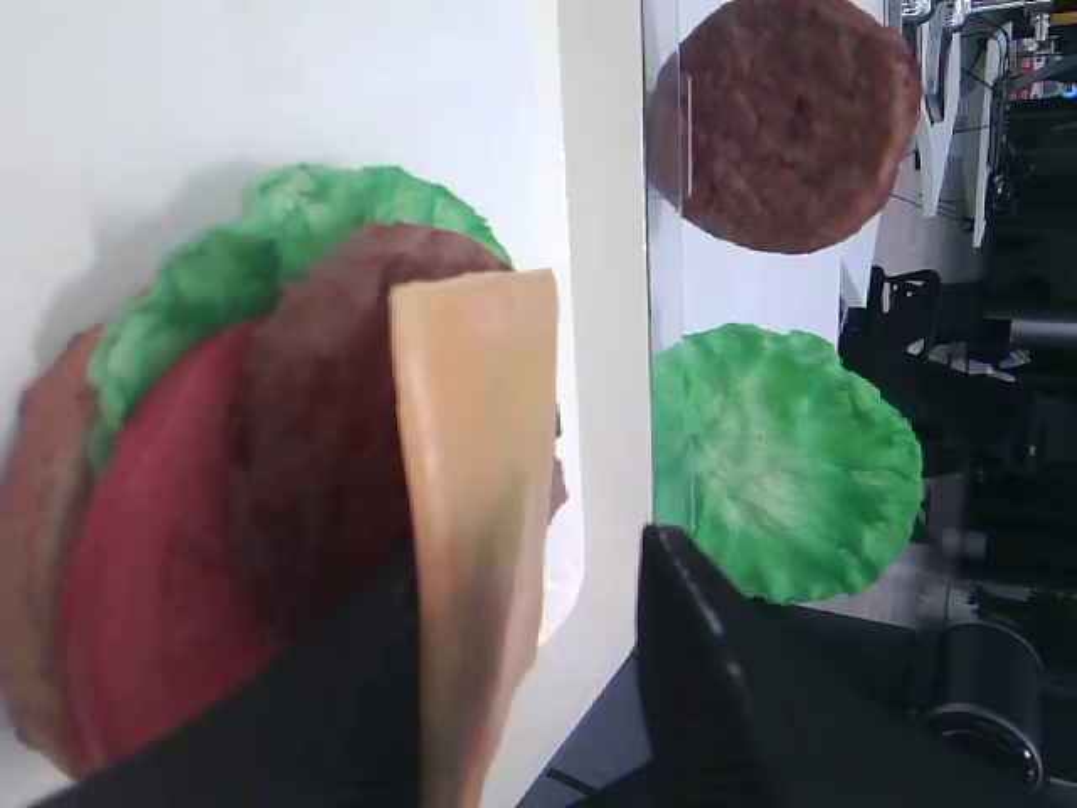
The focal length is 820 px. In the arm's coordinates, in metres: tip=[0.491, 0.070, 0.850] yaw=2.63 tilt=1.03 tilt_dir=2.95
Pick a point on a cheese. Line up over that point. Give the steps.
Cheese: pixel (478, 489)
Where the gripper would land: (505, 548)
Gap right in the picture ≈ -0.008 m
Gap up in the picture ≈ 0.010 m
Picture right, in the arm's axes = (cos(yaw), sin(yaw)) = (cos(2.63), sin(2.63)) = (-0.872, 0.490)
Picture up, in the arm's axes = (-sin(yaw), cos(yaw)) = (-0.490, -0.872)
Move = gap right * picture right + gap up * picture up = -0.008 * (-0.872, 0.490) + 0.010 * (-0.490, -0.872) = (0.002, -0.013) m
Goal = tip + move = (0.491, 0.070) + (0.002, -0.013) = (0.493, 0.057) m
Length of the move = sqrt(0.002^2 + (-0.013)^2) = 0.013 m
Lined up before the move (within 0.02 m)? 0.013 < 0.02, so yes
